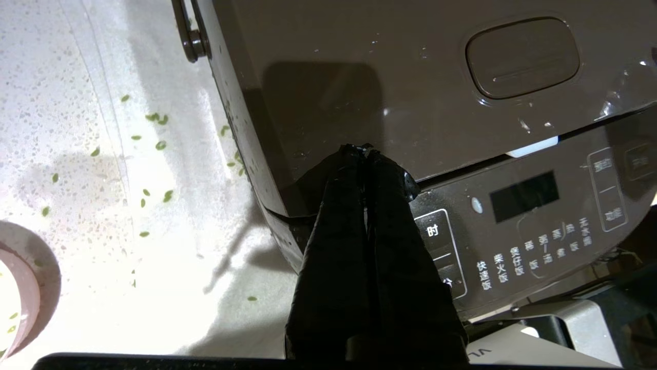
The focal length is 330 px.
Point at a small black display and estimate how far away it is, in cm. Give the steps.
Pixel: (524, 196)
Endpoints: (519, 182), (530, 210)
Size in the image = sqrt((530 - 519)^2 + (210 - 182)^2) = 30 px
True size ≈ 1.5 cm
Depth = focal length * true size / size in the image = 330 * 1.5 / 30 = 16.5 cm
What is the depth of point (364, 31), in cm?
13.3
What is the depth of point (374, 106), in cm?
13.5
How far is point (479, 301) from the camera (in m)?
0.15
